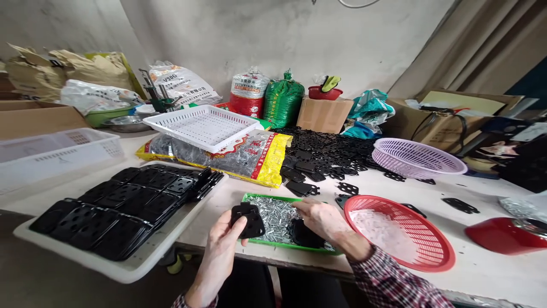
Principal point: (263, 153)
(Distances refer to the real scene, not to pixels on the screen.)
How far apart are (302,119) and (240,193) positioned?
79.7 cm

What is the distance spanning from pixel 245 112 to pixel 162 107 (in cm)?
56.9

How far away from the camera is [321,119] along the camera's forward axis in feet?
3.03

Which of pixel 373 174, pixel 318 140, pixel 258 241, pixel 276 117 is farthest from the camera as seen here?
pixel 276 117

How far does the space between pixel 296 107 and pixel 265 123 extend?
0.29 meters

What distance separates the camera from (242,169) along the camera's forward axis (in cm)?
47.8

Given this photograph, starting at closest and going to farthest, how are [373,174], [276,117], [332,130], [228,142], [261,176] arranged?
[261,176] → [228,142] → [373,174] → [332,130] → [276,117]

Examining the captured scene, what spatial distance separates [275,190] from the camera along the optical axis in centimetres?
47.1

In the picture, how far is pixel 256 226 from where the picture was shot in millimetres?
272

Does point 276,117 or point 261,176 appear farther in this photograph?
point 276,117

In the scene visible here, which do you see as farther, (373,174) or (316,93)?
(316,93)

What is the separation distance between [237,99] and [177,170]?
3.006 ft

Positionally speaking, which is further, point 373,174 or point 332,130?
point 332,130

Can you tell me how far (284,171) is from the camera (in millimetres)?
562

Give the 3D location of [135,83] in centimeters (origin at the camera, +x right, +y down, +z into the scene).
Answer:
(-127.4, -92.2, 133.7)

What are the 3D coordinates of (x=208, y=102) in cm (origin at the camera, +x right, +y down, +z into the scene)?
(-49.8, -61.2, 123.1)

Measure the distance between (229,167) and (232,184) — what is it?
0.260 ft

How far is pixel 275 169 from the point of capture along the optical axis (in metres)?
0.49

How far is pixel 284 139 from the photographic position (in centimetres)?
59.0

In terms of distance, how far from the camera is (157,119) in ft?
1.80

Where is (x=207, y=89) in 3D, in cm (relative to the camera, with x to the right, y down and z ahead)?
(-48.2, -73.1, 117.2)

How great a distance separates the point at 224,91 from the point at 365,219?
4.994 feet

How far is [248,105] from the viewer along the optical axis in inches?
43.19
